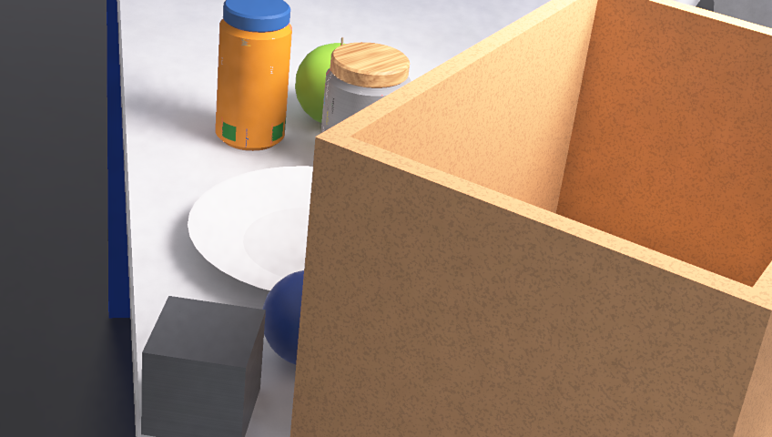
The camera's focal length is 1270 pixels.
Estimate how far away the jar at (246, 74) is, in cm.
112.5
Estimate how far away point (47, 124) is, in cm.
276.7
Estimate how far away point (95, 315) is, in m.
2.173
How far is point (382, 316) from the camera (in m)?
0.728
